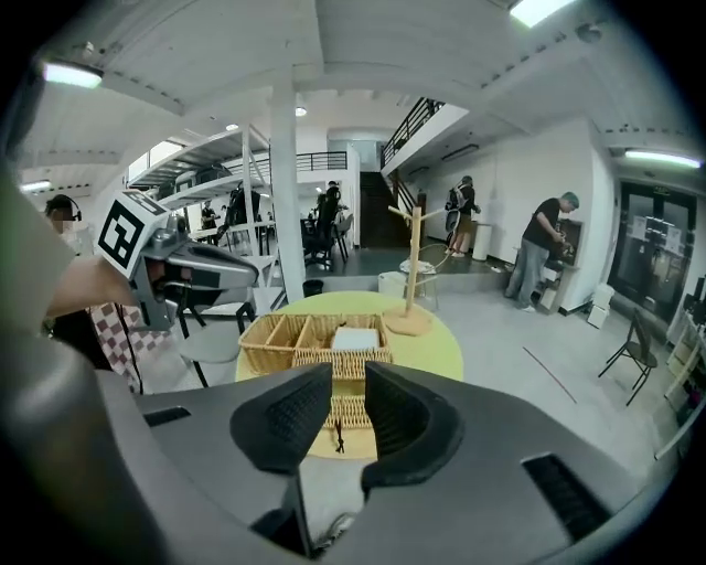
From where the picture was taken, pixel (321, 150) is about 5.666 metres away.
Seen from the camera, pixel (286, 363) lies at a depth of 0.296 metres.
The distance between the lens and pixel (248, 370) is 0.330 metres.
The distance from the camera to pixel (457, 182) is 3.513 metres.
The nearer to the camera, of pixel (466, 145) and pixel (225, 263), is pixel (225, 263).
